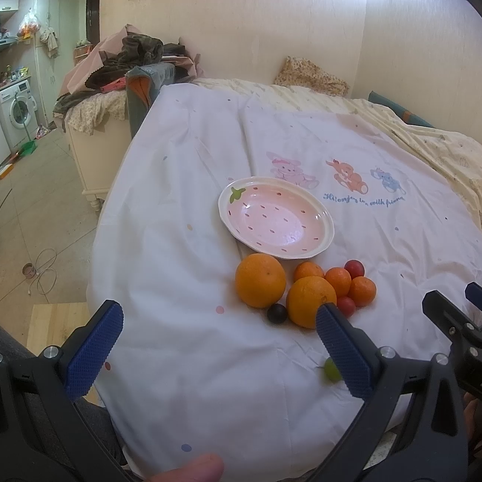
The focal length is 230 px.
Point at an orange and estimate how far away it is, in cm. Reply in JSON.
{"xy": [259, 273], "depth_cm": 24.6}
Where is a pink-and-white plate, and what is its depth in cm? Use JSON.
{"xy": [273, 216], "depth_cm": 38.9}
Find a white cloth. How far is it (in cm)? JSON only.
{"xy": [201, 377], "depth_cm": 19.1}
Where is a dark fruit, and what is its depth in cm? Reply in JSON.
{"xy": [277, 312], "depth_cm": 24.2}
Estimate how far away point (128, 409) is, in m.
0.165
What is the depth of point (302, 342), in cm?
22.2
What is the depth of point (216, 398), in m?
0.178
